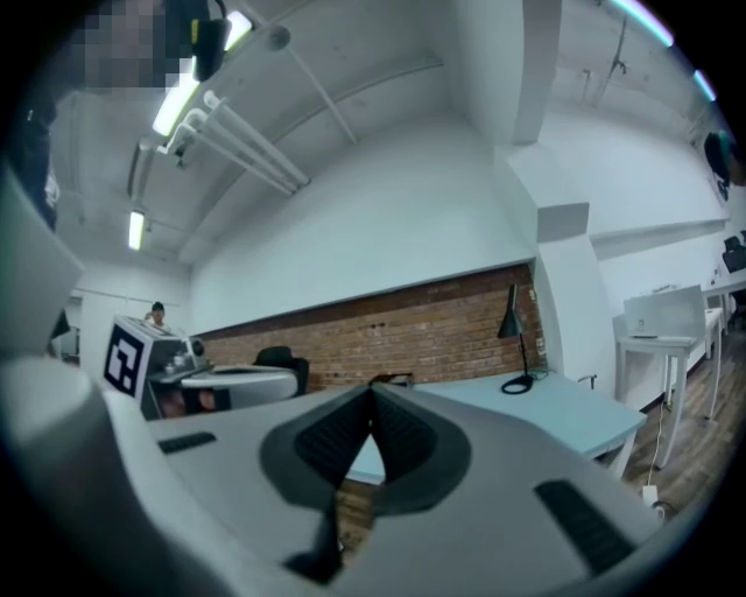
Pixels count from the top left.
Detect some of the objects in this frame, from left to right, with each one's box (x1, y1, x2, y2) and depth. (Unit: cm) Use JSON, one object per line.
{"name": "black office chair", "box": [254, 346, 310, 396], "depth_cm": 119.9}
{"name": "black desk lamp", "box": [498, 285, 534, 394], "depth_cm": 69.1}

